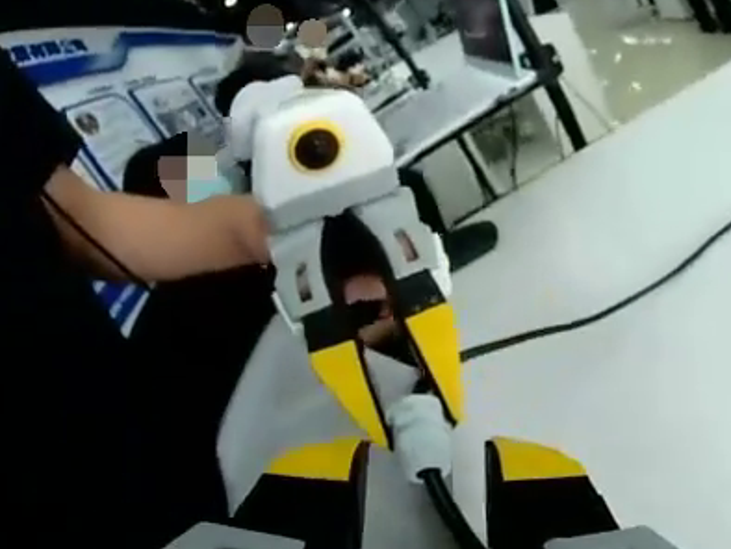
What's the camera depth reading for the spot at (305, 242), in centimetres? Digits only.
19.4
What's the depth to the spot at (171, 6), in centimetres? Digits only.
262.7
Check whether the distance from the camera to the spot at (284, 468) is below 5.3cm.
no
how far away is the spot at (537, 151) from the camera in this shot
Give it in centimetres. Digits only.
204.3
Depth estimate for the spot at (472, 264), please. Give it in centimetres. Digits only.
50.6
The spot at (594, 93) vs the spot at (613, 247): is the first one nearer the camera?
no
